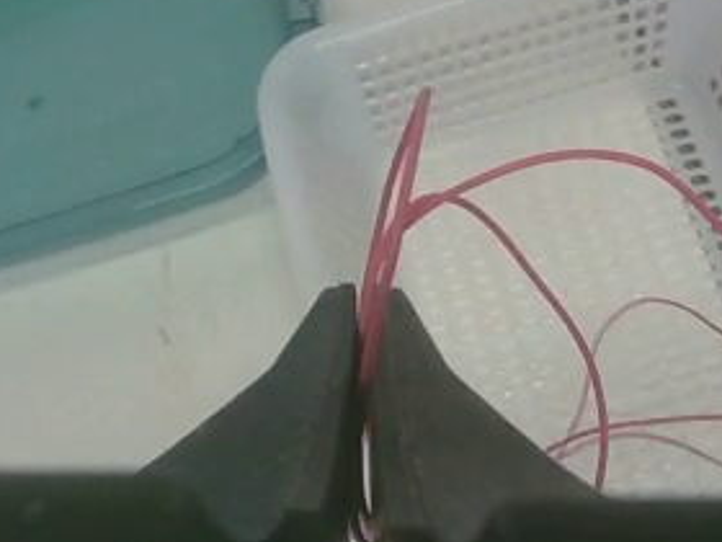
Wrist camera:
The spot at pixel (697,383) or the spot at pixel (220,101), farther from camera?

spot at pixel (220,101)

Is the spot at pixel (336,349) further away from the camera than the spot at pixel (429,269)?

no

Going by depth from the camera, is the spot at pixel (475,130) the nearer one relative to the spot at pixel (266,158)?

no

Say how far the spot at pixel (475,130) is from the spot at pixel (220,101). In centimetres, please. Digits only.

15.7

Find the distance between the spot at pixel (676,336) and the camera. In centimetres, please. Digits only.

52.5

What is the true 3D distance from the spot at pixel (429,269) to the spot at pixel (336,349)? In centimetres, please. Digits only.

44.0

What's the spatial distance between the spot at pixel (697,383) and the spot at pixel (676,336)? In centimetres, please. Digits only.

2.6

